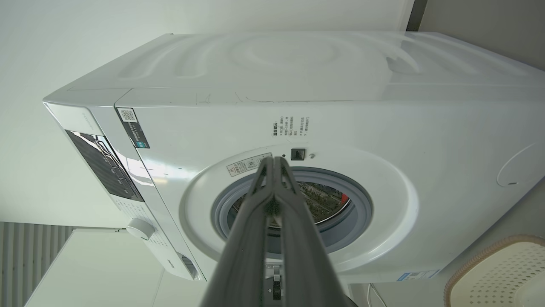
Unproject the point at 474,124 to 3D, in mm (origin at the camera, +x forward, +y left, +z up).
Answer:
(274, -282, 36)

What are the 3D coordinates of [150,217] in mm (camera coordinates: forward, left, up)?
(425, 249, -138)

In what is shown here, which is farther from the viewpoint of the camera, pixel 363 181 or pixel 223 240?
pixel 223 240

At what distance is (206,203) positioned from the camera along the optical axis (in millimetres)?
410

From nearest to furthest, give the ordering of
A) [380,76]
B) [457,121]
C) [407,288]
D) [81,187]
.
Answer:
[457,121] → [380,76] → [407,288] → [81,187]

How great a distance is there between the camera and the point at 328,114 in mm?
265

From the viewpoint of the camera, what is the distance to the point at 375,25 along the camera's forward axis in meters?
0.72

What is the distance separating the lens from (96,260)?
137.2 centimetres

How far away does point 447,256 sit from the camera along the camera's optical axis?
529 millimetres

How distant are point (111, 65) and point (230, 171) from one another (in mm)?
299

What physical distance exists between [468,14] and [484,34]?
83 mm

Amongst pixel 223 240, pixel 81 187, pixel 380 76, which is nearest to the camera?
pixel 380 76

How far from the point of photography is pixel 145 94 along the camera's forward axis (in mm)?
279

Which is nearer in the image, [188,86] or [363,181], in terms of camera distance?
[188,86]

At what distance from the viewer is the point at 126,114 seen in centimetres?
26.8

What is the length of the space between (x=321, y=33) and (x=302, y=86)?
47.7 centimetres

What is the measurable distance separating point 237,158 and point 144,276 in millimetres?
1446

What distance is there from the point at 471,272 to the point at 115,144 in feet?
2.21

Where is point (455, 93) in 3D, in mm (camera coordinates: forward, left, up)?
(268, -247, 76)

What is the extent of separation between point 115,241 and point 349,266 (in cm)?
166.6

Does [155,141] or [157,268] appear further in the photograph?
[157,268]

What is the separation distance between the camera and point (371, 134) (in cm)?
28.3

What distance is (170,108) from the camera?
260mm
